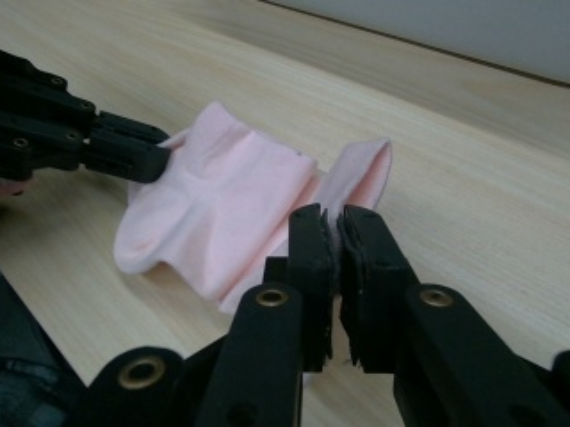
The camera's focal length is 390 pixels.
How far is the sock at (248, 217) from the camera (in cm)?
19.4
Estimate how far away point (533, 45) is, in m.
0.19
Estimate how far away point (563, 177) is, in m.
0.18
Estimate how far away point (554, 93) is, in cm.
20.1
